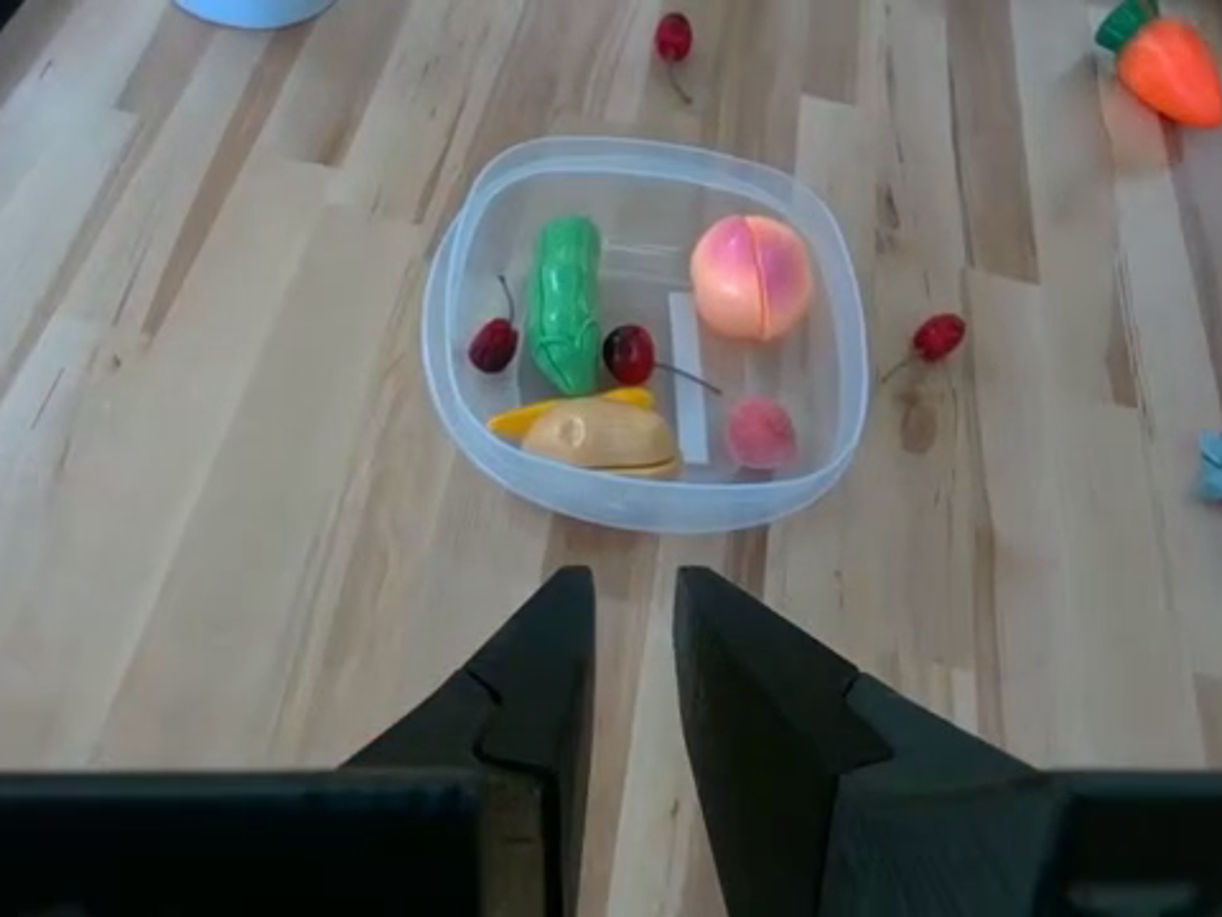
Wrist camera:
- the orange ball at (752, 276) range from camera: 34 centimetres
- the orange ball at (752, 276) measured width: 5 centimetres
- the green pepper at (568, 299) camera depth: 33 centimetres
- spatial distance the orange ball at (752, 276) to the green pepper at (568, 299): 8 centimetres
